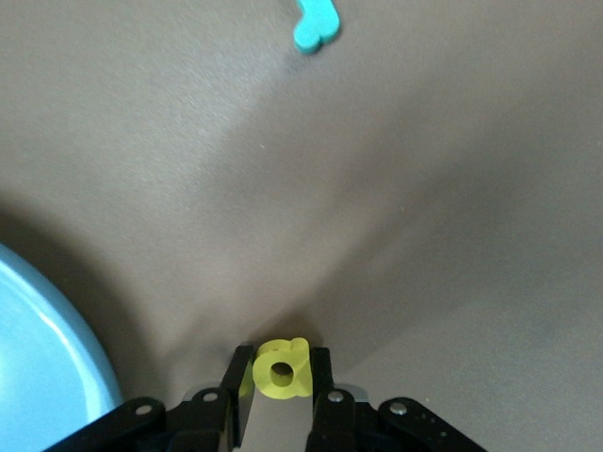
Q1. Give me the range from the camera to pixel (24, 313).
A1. 0.144 metres

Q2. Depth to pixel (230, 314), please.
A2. 0.152 metres

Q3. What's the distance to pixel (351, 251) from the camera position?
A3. 0.144 metres

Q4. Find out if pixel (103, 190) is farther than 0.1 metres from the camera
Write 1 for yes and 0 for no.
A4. 1

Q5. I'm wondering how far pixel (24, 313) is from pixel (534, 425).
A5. 0.224 metres

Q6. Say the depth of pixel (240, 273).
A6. 0.147 metres

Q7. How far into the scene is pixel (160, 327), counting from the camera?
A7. 0.153 metres

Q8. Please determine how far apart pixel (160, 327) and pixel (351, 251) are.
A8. 0.086 metres

